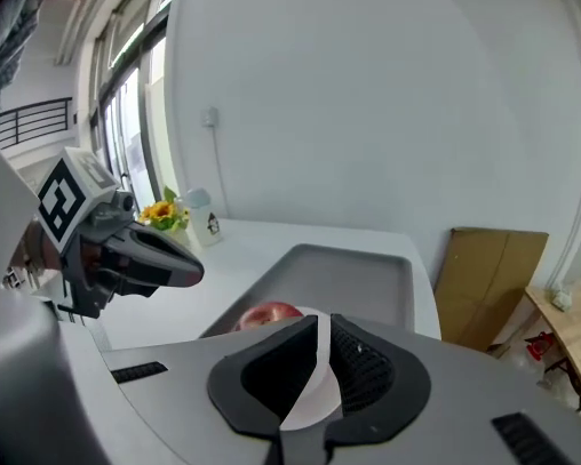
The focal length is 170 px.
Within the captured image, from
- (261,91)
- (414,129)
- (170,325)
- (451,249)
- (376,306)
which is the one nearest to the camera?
(376,306)

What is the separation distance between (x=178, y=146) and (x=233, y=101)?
468 millimetres

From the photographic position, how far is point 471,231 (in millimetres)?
462

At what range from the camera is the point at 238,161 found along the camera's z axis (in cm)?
78.7

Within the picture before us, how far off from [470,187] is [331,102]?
0.623m

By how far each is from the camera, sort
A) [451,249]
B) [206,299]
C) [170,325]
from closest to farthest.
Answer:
[170,325], [206,299], [451,249]

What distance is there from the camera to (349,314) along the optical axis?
22.8 centimetres

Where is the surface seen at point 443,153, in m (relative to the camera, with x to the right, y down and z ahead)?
(0.530, -0.287, 0.434)

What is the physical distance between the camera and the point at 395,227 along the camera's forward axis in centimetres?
61.9

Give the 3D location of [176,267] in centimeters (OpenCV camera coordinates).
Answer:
(-11.7, 3.6, 16.4)

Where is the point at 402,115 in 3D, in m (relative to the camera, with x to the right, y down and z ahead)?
(0.369, -0.408, 0.447)

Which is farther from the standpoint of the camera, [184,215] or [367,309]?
[184,215]

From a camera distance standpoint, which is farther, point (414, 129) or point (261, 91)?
point (261, 91)

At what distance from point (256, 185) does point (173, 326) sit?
655 mm

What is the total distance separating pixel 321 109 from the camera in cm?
54.9

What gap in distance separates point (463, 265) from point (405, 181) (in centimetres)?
46.6

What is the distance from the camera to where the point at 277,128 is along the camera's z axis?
2.126 ft

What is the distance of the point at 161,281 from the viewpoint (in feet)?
0.510

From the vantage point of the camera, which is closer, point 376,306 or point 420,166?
point 376,306

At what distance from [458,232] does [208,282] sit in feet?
2.822

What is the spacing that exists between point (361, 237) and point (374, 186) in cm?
24.4

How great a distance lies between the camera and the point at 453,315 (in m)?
0.607

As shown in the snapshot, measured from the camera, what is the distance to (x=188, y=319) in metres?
0.288
